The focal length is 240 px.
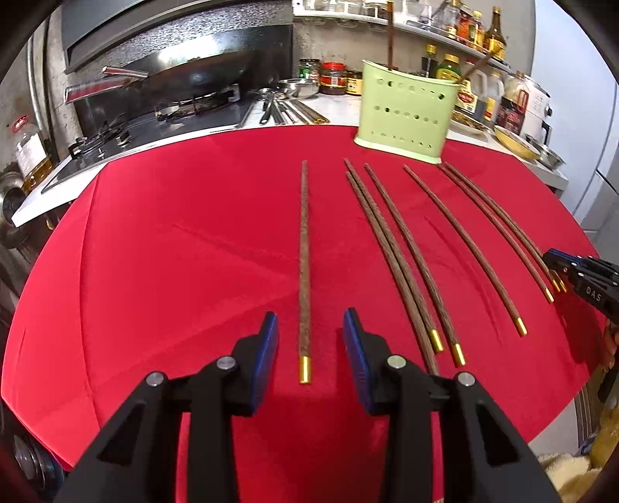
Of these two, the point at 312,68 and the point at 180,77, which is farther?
the point at 312,68

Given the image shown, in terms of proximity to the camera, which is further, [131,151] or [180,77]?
[131,151]

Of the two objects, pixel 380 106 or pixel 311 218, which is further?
pixel 380 106

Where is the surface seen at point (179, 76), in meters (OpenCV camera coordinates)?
(-0.268, -0.383, 0.327)

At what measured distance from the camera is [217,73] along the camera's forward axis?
0.381m

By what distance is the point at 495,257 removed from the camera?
18.8cm

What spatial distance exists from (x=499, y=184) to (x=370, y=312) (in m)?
0.352

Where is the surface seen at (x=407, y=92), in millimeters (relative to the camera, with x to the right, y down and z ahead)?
(133, -227, 243)

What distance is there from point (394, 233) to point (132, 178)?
0.379m

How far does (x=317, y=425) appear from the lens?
10.8 cm

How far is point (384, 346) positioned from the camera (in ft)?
0.282

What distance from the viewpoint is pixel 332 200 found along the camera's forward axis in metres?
0.233

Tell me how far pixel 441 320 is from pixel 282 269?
123 mm

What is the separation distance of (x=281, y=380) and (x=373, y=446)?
6.7 centimetres

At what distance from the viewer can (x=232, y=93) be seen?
49.4 centimetres

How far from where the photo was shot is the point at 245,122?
42.0cm

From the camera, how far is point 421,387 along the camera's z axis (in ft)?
0.198

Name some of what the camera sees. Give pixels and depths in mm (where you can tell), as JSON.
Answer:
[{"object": "range hood", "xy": [154, 23]}, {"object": "red cloth", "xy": [173, 271], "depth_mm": 174}, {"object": "dark wok", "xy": [193, 73], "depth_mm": 340}, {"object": "gas stove", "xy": [127, 136], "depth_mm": 389}]
